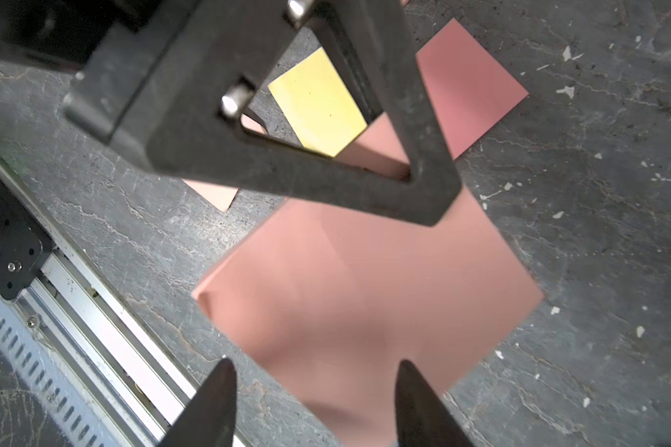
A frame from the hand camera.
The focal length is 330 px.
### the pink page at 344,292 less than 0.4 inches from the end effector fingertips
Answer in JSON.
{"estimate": false}

